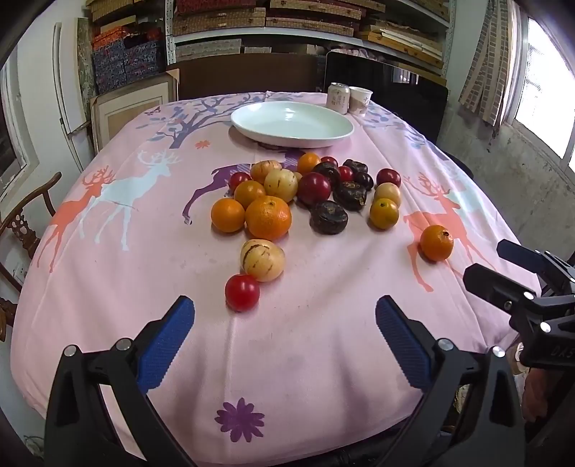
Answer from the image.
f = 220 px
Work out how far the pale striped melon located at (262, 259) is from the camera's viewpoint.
17.8 cm.
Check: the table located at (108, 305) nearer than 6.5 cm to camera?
No.
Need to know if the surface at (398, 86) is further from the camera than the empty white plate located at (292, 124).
Yes.
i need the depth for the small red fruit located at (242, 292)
16.7 cm.
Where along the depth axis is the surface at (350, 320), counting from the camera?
17.4 cm.
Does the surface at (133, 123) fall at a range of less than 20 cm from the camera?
No.
